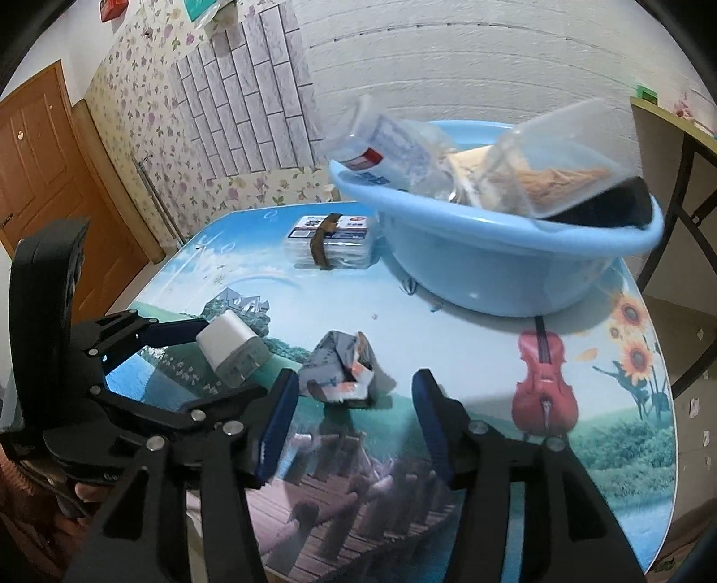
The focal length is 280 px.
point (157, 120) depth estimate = 31.7 in
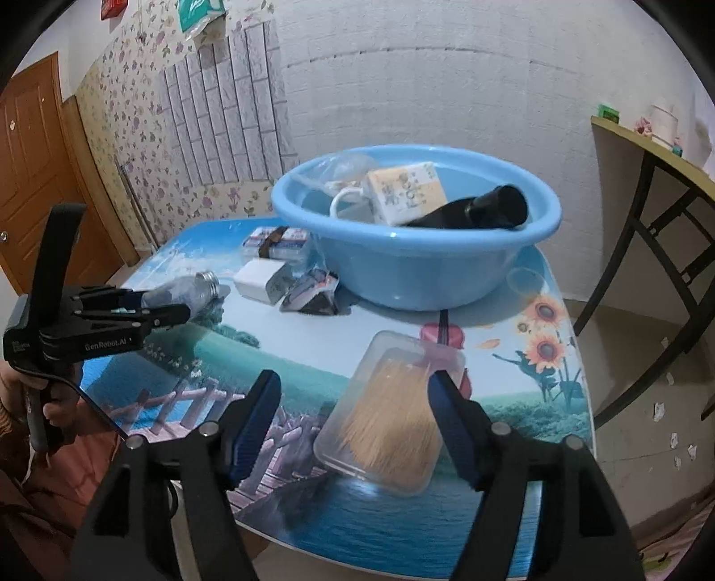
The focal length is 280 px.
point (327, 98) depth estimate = 24.8 in
